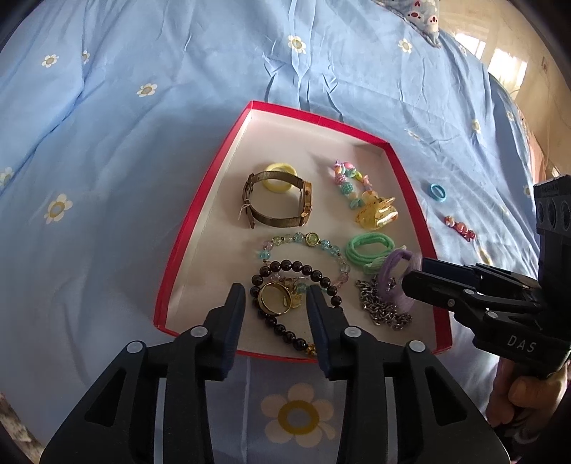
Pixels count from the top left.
Between pixel (354, 65) and pixel (287, 232), the greater distance from the camera belongs to pixel (354, 65).
Judging by eye, pixel (427, 156) is 0.312 m from the camera.
The estimated distance from pixel (91, 216) to pixel (415, 230) is 0.342 m.
The depth of pixel (342, 322) is 0.084 m.
The picture puts pixel (415, 230) at a depth of 0.198 m.
Measured from the camera, pixel (91, 216) is 0.172 m away.
Pixel (410, 368) is at a depth of 0.054 m.
The estimated distance from pixel (287, 232) to pixel (354, 65) is 0.470 m.
